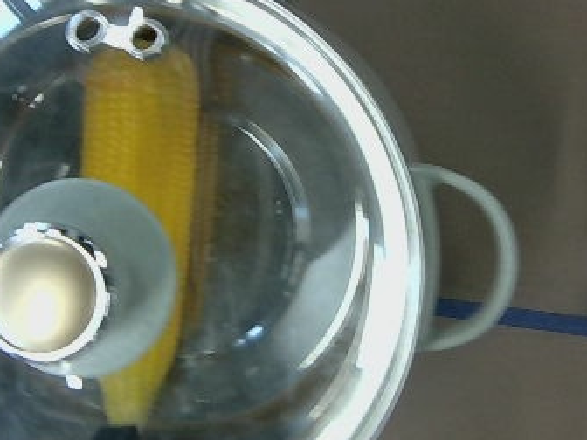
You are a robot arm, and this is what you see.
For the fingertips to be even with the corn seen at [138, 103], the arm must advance 7 in.
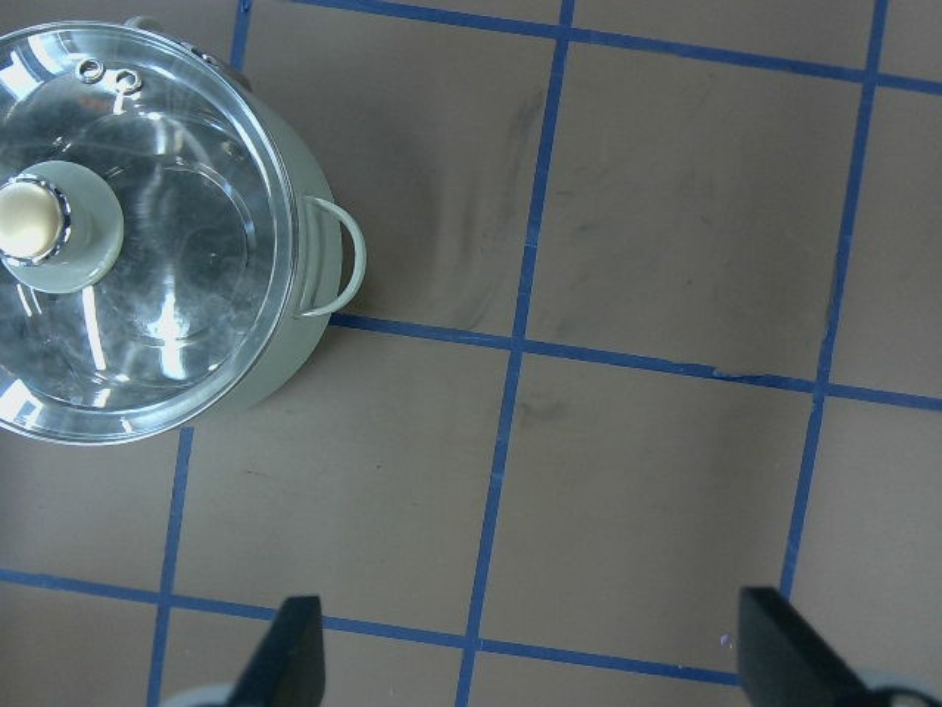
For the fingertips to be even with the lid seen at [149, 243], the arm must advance 9 in.
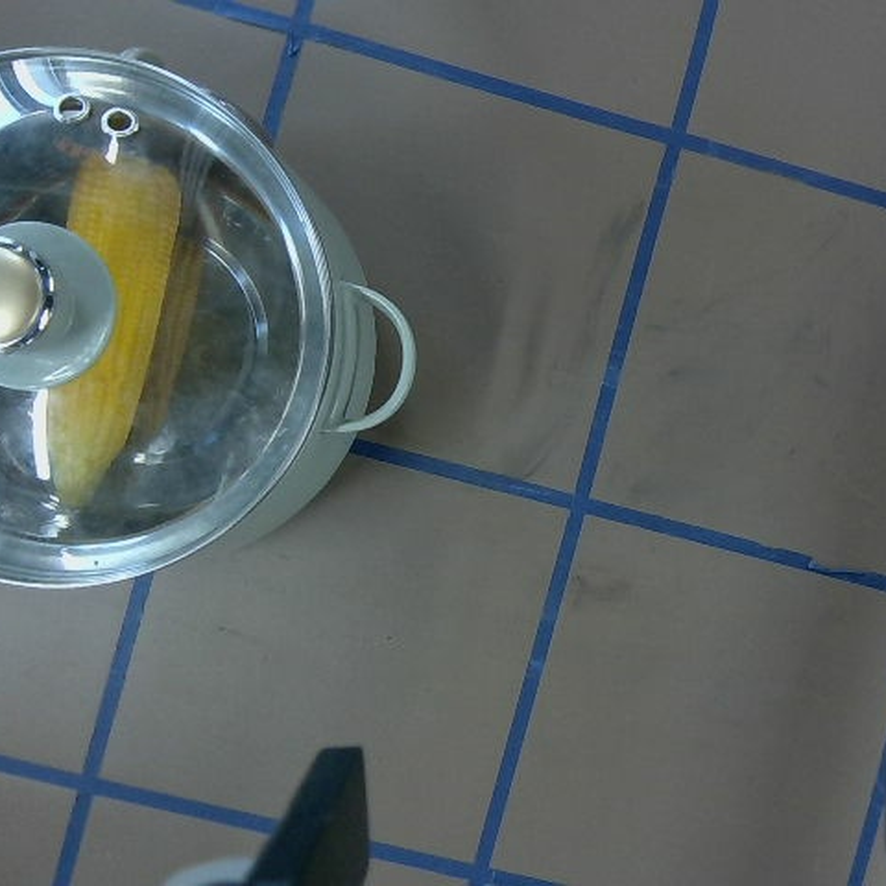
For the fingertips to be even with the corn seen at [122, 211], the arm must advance 11 in.
